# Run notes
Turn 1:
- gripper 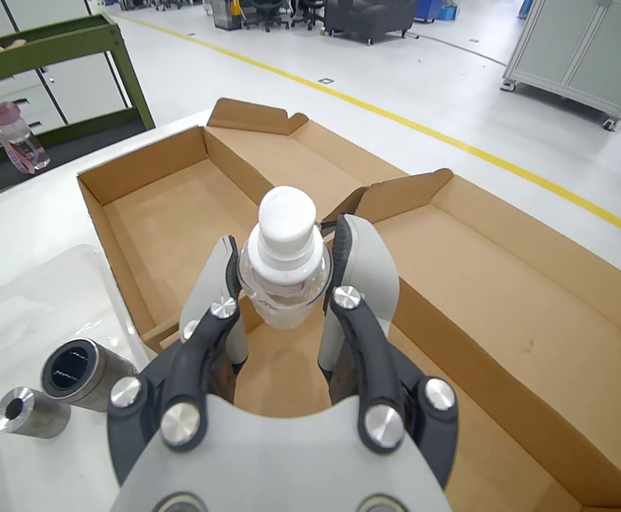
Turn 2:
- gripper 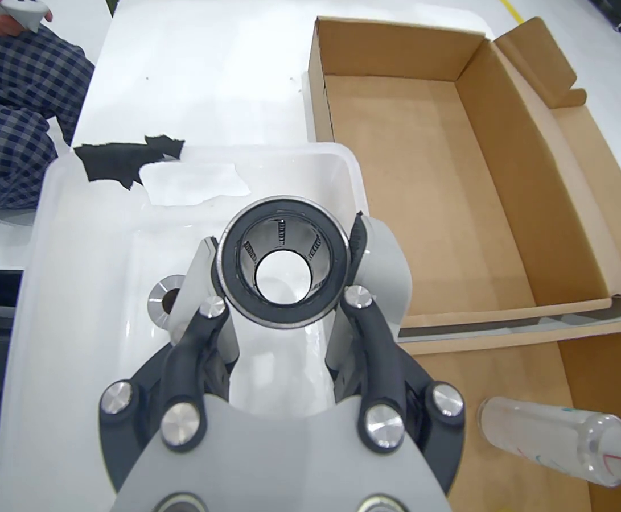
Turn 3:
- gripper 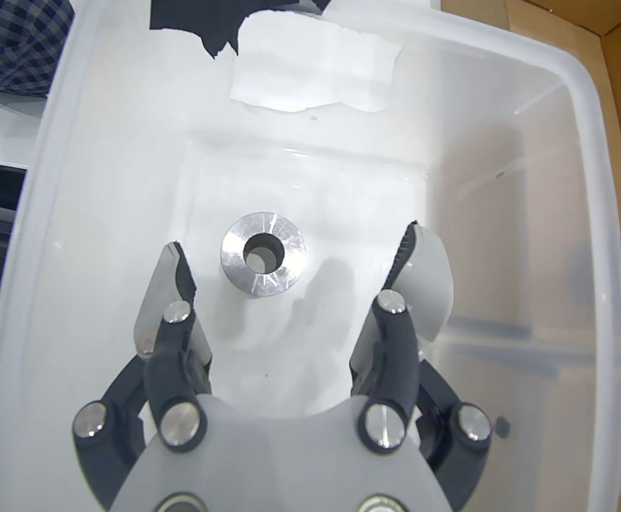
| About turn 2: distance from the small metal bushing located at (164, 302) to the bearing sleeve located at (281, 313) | 0.12 m |
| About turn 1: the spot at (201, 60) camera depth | 2.51 m |
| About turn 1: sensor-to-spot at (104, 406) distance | 0.24 m |
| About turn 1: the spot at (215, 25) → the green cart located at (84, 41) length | 4.11 m |
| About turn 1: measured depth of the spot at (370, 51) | 2.66 m |
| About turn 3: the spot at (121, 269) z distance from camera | 0.12 m |
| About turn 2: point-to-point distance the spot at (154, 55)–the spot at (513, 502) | 0.59 m |
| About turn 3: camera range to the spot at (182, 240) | 0.16 m |
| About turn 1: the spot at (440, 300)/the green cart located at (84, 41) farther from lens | The green cart located at (84, 41) |
